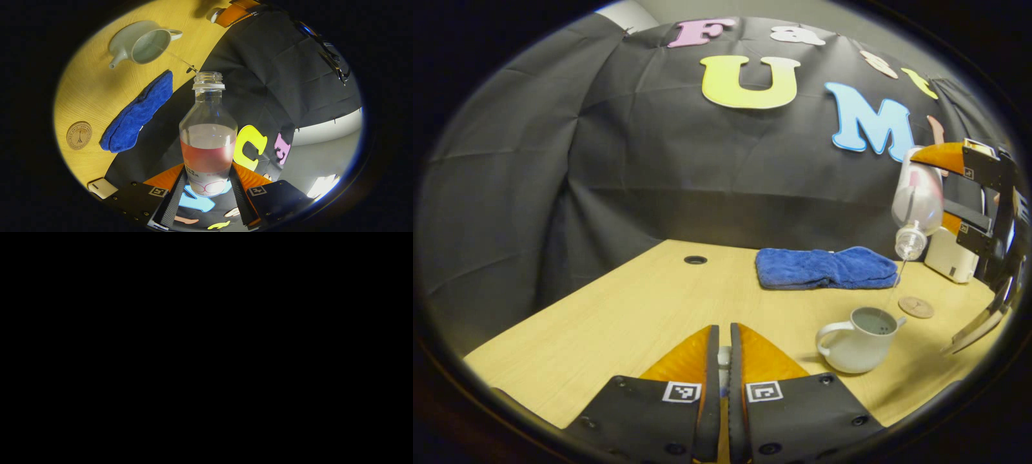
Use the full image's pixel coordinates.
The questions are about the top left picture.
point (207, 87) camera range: 91 millimetres
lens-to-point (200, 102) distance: 97 millimetres
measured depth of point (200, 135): 87 millimetres
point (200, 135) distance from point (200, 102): 36 millimetres
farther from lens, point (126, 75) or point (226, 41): point (226, 41)
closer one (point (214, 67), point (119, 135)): point (119, 135)
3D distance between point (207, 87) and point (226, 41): 756 millimetres
